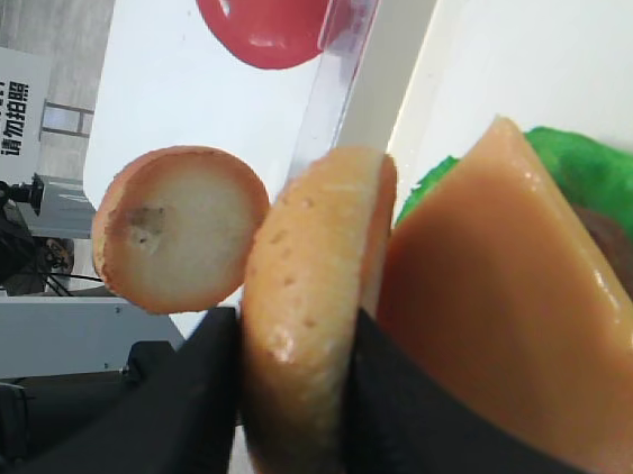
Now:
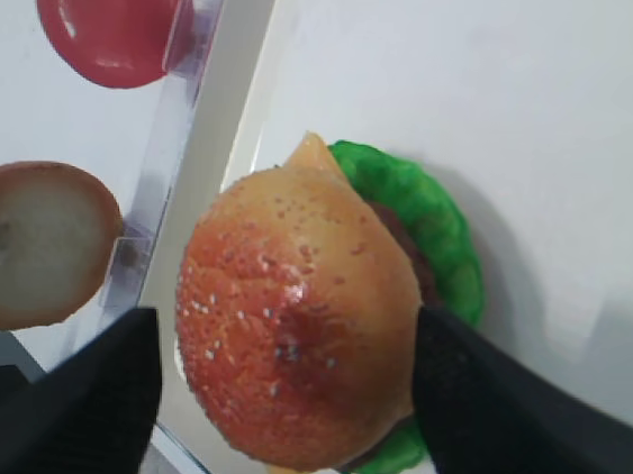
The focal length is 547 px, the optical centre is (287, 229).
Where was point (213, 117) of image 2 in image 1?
[373, 99]
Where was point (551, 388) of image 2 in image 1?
on the gripper
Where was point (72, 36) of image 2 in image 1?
[226, 14]
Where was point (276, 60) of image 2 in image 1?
[451, 31]
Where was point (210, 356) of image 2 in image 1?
hidden
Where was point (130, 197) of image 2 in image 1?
[280, 185]
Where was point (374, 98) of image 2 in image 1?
[583, 73]
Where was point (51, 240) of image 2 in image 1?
[201, 228]
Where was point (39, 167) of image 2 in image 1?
[193, 154]
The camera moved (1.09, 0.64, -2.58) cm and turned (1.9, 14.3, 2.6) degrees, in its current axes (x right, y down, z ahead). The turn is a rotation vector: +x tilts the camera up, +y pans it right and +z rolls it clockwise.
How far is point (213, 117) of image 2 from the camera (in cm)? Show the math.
Match in image 1: (373, 99)
Lens distortion: small
Corrected for the turn = (373, 99) rotated by (-1.9, -14.3, -2.6) degrees = (230, 118)
Disparity in x = 230 - 213 = 17 px
Pixels from centre = 230 - 287 = -57 px
Depth = (focal length × move right - pixels from centre × move ahead) / disparity = (547 × 1.09 - (-57) × (-2.58)) / 17 = (596.23 - 147.06) / 17 = 449.17 / 17 = 26.4 cm
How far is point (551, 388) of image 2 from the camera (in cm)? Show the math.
Match in image 1: it moves with the camera, so can't triangulate
Depth by eye ≈ 8.5 cm
